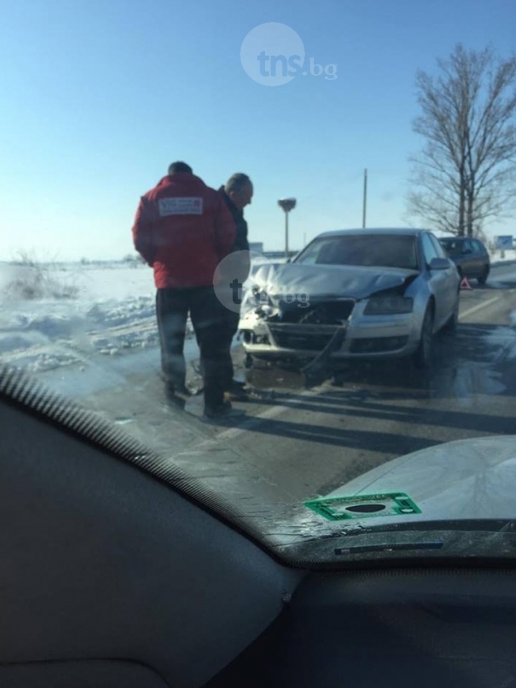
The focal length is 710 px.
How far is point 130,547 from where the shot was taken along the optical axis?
1524mm

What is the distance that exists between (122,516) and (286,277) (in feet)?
19.5

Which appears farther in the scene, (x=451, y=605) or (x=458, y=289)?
(x=458, y=289)

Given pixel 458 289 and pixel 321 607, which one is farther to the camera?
pixel 458 289

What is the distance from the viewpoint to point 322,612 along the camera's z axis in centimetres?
189

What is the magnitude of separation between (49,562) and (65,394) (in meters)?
0.37

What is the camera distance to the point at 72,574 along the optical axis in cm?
141

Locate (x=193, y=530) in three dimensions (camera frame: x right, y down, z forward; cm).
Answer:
(-16, 46, 174)

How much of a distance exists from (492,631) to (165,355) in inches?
172

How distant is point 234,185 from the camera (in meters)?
6.01

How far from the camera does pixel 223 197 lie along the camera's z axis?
19.3 ft

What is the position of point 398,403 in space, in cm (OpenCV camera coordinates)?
(122, 52, 616)

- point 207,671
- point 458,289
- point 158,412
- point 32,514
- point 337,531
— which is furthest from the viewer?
point 458,289

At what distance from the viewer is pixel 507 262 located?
119 feet

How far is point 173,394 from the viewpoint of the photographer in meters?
5.27

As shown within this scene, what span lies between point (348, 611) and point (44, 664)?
80 centimetres

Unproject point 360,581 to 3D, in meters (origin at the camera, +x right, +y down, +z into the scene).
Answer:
(0.28, 0.66, 1.97)

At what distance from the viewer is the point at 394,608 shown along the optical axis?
73.3 inches

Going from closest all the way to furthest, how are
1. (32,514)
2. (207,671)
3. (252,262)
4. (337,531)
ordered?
(32,514) < (207,671) < (337,531) < (252,262)

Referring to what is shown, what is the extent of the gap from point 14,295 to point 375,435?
10.9 feet

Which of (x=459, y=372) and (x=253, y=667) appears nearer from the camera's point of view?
(x=253, y=667)

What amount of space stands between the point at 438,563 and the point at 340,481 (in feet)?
7.13

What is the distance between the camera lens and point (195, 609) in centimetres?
167
